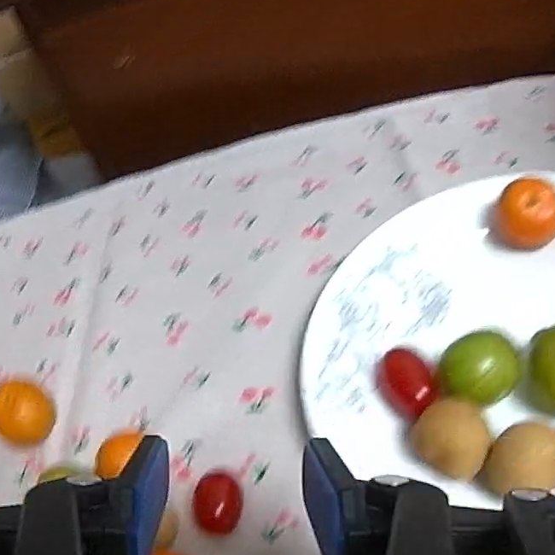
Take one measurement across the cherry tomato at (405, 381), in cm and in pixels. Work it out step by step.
Actual size ≈ 2.2 cm
Edge pixels: (386, 401), (426, 361)
Size in pixels = √((426 − 386)² + (401 − 361)²) = 57 px
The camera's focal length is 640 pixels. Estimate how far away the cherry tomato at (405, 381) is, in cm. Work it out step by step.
Depth = focal length × actual size / size in pixels = 640 × 2.2 / 57 = 24.7 cm
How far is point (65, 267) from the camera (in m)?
0.40
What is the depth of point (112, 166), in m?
0.52
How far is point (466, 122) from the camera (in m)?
0.36
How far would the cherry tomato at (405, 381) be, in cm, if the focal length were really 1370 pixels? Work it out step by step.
Depth = focal length × actual size / size in pixels = 1370 × 2.2 / 57 = 52.9 cm
